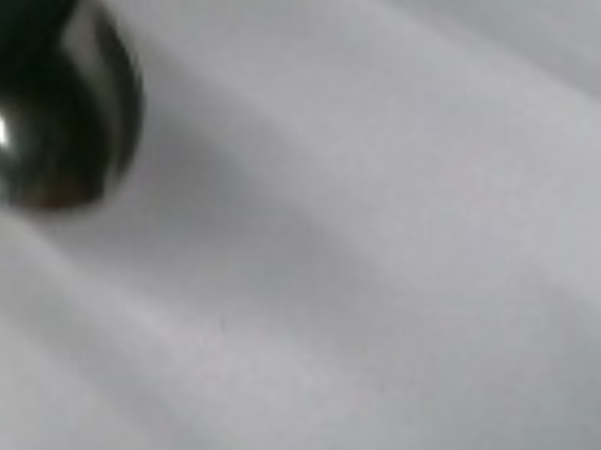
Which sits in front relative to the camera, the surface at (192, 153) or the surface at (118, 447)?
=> the surface at (118, 447)
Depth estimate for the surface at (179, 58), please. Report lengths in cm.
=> 20.1 centimetres
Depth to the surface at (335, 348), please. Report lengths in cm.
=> 15.5 centimetres
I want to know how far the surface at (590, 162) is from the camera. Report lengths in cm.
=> 17.8 centimetres
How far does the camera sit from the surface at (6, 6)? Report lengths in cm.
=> 13.2 centimetres
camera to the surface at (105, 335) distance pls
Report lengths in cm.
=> 15.8 centimetres
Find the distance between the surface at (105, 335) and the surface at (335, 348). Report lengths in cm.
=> 3.9 centimetres
